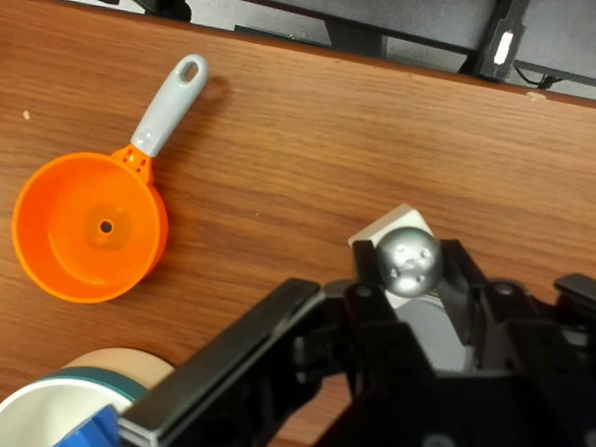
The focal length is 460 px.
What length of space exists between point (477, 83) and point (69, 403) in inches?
13.06

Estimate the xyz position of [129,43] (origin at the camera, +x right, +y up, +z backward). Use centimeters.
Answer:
(-10.5, 11.4, -29.5)

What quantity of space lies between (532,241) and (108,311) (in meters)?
0.277

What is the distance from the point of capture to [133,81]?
0.298 meters

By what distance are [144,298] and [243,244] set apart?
7.8 centimetres

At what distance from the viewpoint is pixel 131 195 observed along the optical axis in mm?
300

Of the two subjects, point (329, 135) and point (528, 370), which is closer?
point (528, 370)

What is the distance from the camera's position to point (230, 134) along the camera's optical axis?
0.950 feet

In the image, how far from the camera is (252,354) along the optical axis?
0.328 feet

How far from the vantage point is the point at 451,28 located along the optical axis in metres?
0.301

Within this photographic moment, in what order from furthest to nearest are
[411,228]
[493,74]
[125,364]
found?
1. [125,364]
2. [493,74]
3. [411,228]

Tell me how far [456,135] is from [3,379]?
1.143ft

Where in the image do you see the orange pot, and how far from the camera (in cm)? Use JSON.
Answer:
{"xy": [74, 230], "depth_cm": 30.8}

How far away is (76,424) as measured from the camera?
32.2cm

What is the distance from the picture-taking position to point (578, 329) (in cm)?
10.8

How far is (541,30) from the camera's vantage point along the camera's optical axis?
29.0 cm

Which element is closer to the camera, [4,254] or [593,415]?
[593,415]

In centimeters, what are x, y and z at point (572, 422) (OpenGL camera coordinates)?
(4.4, -3.2, -7.0)
